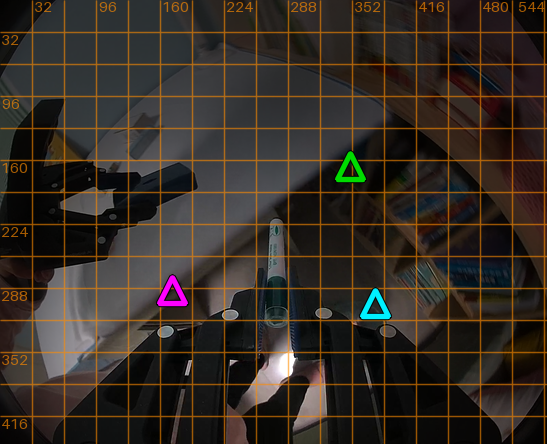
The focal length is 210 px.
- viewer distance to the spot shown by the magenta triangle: 9.7 inches
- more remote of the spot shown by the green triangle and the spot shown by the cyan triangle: The spot shown by the cyan triangle
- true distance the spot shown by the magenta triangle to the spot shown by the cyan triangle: 32.7 inches
